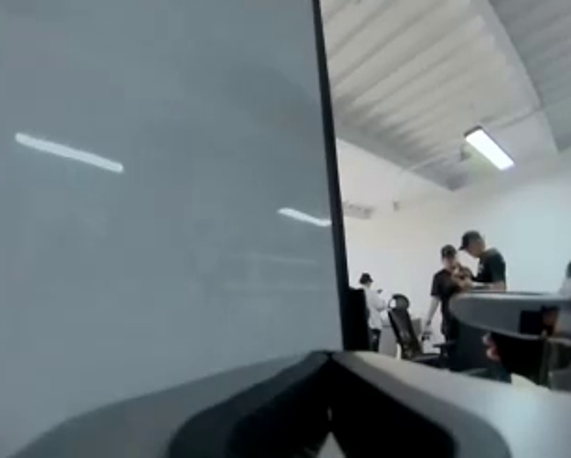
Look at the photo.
- How far apart are the spot at pixel (458,57) and the spot at pixel (413,157) in real space, point to point? Give it in metres.
- 1.54 metres
- Am I right that the spot at pixel (385,105) is closer to the camera than the spot at pixel (127,253), or not?
- no
- What's the distance from my viewpoint to the spot at pixel (389,212)? Give it in metres.
- 4.28 metres
- Give me the difference in range between the spot at pixel (413,157) and the spot at pixel (486,107), the first being farther. Give it in metres.
- 0.97 metres
- Could you tell me how far apart the spot at pixel (486,107) and the spot at pixel (385,105) really are? Give it in metres.
- 0.99 metres
- What's farther from the viewpoint: the spot at pixel (81,129) or the spot at pixel (458,57)?
- the spot at pixel (458,57)
